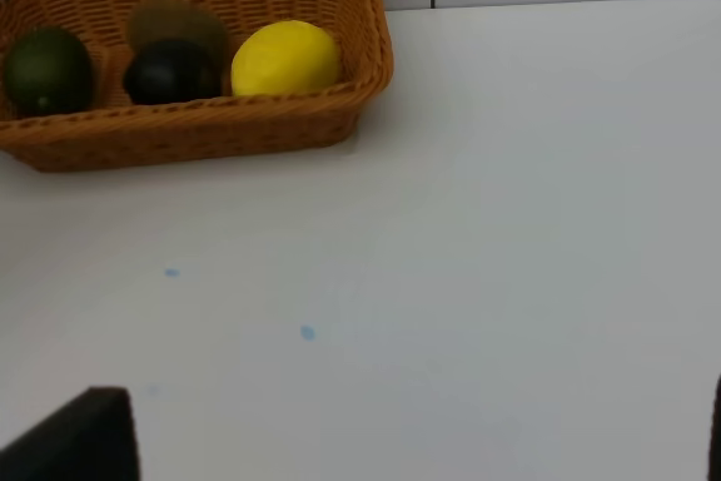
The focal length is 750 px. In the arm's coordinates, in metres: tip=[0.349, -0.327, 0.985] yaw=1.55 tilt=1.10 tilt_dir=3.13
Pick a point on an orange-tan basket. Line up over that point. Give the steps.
Orange-tan basket: at (189, 134)
Going straight down, the gripper lands: below the image
Offset right in the image: about -0.147 m
Offset up in the image: about 0.325 m
Image right, in the arm's axes = (cos(yaw), sin(yaw)) = (cos(1.55), sin(1.55)) = (0.021, 1.000)
Image up, in the arm's axes = (-sin(yaw), cos(yaw)) = (-1.000, 0.021)
Move = offset right * image right + offset up * image up = -0.147 * (0.021, 1.000) + 0.325 * (-1.000, 0.021) = (-0.328, -0.140) m
New position = tip + move = (0.349, -0.327) + (-0.328, -0.140) = (0.021, -0.467) m
Length of the move = sqrt((-0.328)^2 + (-0.140)^2) = 0.357 m
Lined up to begin with (within 0.02 m)? 0.357 >= 0.02, so no
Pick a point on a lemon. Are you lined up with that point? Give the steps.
Lemon: at (286, 58)
Going straight down, the gripper lands: below the image
Offset right in the image: about -0.083 m
Offset up in the image: about 0.368 m
Image right, in the arm's axes = (cos(yaw), sin(yaw)) = (cos(1.55), sin(1.55)) = (0.021, 1.000)
Image up, in the arm's axes = (-sin(yaw), cos(yaw)) = (-1.000, 0.021)
Move = offset right * image right + offset up * image up = -0.083 * (0.021, 1.000) + 0.368 * (-1.000, 0.021) = (-0.370, -0.075) m
New position = tip + move = (0.349, -0.327) + (-0.370, -0.075) = (-0.021, -0.402) m
Length of the move = sqrt((-0.370)^2 + (-0.075)^2) = 0.378 m
Lined up (within 0.02 m)? 0.378 >= 0.02, so no
